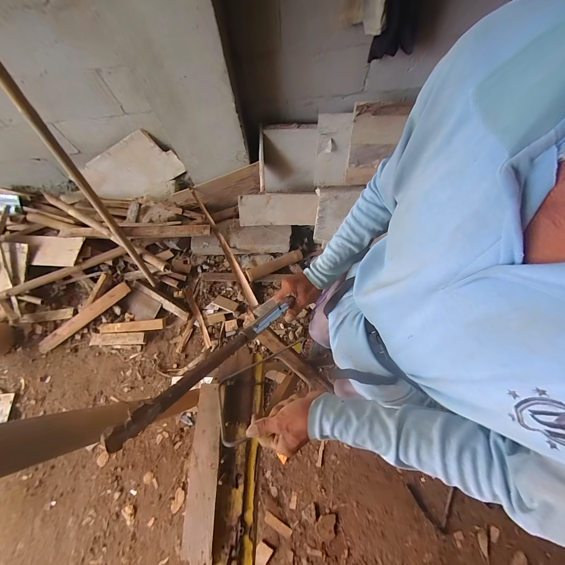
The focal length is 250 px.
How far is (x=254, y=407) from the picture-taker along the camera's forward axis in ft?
1.957

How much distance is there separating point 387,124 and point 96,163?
5.078 ft

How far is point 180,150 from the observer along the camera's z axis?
4.200 ft

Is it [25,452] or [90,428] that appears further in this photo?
[90,428]

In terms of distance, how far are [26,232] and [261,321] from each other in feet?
6.077

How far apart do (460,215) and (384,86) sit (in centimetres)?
138.5

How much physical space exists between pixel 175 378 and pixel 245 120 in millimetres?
1313

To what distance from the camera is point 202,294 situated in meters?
1.491

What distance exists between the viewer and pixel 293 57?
39.99 inches

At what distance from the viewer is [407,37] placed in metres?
0.960

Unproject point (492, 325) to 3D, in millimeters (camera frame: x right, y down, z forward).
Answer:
(163, 33, 194)

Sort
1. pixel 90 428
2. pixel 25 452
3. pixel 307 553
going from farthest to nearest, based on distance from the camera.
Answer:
1. pixel 307 553
2. pixel 90 428
3. pixel 25 452

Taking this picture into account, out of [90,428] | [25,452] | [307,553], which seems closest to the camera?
[25,452]

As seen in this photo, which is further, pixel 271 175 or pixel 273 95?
pixel 271 175

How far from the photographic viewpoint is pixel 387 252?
0.393 metres

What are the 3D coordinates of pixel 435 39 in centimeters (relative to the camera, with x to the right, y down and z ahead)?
(64.9, -102.9, 105.9)

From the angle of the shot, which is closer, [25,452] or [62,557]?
[25,452]

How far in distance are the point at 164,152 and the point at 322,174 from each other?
907 millimetres

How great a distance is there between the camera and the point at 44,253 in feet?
4.642

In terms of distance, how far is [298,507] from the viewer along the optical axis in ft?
3.825

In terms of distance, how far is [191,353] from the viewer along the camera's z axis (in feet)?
4.631

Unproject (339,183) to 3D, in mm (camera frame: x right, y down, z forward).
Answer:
(323, -565, 1424)

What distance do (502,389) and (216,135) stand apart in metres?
1.335
